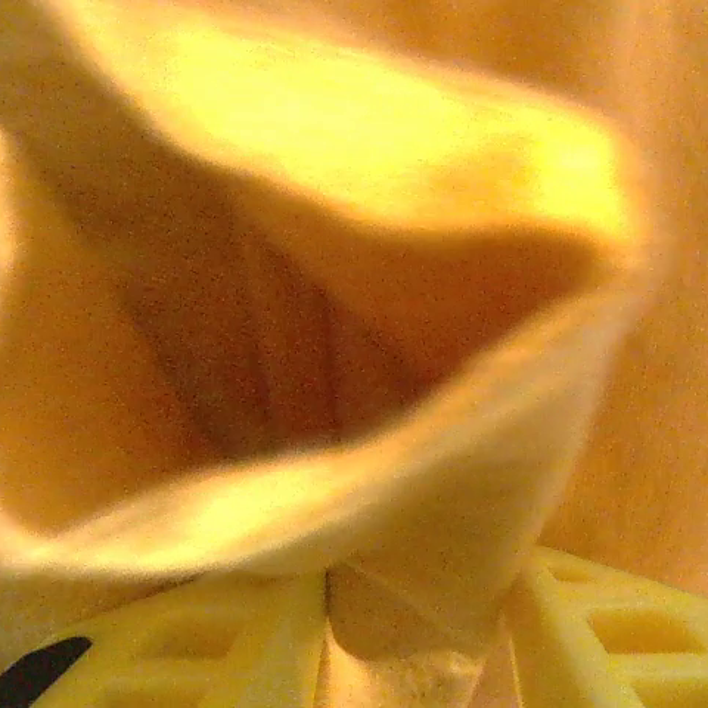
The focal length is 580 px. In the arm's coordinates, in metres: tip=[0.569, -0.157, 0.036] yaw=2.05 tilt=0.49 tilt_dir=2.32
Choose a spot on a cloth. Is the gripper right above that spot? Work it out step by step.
Cloth: at (390, 294)
Going straight down, the gripper lands at: (413, 575)
Error right in the image ≈ -0.001 m
Error up in the image ≈ 0.044 m
Image right, in the arm's axes = (cos(yaw), sin(yaw)) = (cos(2.05), sin(2.05)) = (-0.461, 0.887)
Image up, in the arm's axes = (-sin(yaw), cos(yaw)) = (-0.887, -0.461)
Move = error right × image right + error up × image up = -0.001 × (-0.461, 0.887) + 0.044 × (-0.887, -0.461) = (-0.039, -0.021) m
New position = tip + move = (0.569, -0.157) + (-0.039, -0.021) = (0.530, -0.178) m
Length of the move = √((-0.039)² + (-0.021)²) = 0.044 m
Lined up (within 0.02 m)? 0.044 ≥ 0.02, so no
